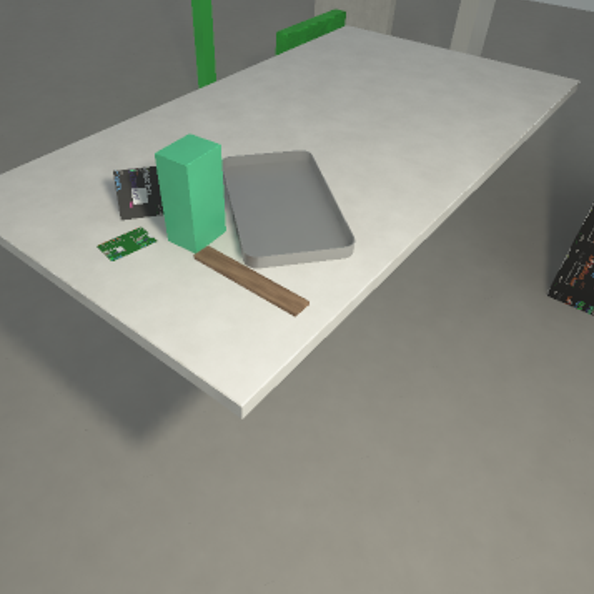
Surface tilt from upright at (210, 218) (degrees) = 0 deg
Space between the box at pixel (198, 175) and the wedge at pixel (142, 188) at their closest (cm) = 4.5 cm
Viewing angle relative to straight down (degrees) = 47 deg
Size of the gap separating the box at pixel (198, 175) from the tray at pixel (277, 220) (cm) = 1.7 cm
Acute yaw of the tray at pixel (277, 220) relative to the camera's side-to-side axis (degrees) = 77 deg
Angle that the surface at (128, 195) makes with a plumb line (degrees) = 50 deg
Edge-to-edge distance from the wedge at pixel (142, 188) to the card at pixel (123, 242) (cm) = 2.9 cm
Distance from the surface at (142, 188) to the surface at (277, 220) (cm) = 24.8 cm
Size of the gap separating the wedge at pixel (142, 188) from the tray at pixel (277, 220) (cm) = 9.8 cm
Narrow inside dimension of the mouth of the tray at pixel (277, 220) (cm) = 17.9 cm
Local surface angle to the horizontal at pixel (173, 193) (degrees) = 90 deg
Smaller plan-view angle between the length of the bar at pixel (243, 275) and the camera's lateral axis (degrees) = 38 deg
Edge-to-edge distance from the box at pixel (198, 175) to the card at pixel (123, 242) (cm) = 1.8 cm
